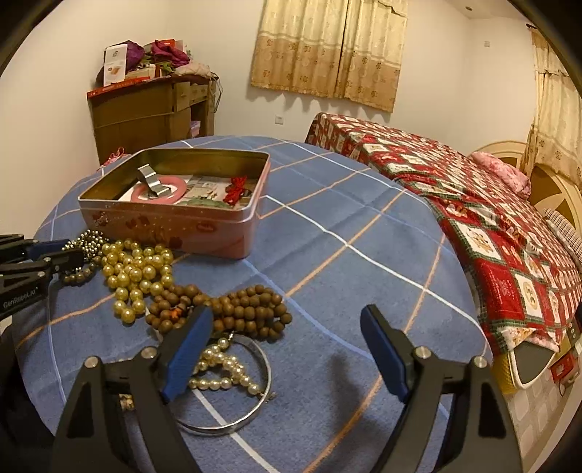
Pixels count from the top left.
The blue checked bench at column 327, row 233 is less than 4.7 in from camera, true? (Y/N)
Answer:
N
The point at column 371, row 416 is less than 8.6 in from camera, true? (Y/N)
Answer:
Y
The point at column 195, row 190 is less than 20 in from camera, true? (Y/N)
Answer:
Y
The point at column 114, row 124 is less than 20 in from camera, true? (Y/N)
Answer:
N
